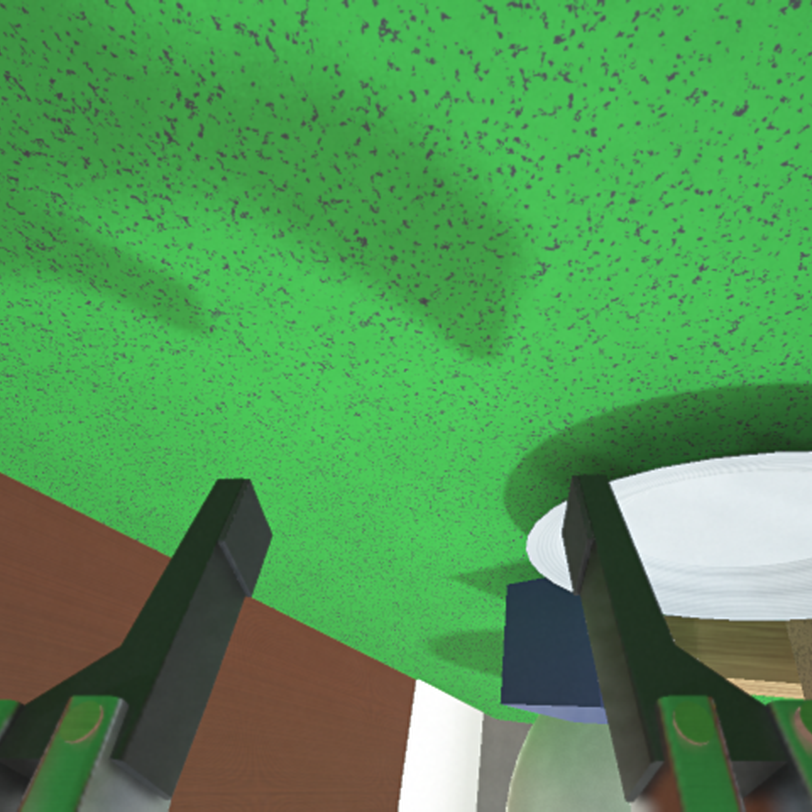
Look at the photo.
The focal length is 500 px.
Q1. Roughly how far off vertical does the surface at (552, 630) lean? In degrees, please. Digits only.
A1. 0

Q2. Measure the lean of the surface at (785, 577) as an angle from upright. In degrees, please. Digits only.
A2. 62

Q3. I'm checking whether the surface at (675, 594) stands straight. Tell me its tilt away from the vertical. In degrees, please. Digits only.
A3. 69

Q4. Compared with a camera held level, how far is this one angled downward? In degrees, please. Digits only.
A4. 34

